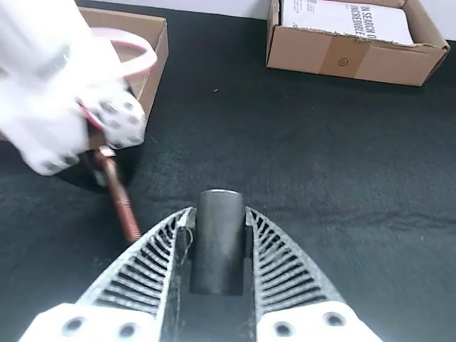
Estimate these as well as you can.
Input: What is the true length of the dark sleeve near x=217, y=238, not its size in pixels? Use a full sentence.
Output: The physical length of the dark sleeve near x=217, y=238 comes to roughly 39mm.
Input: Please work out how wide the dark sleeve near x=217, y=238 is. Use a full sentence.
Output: To grasp the dark sleeve near x=217, y=238, the gripper must open about 20mm.
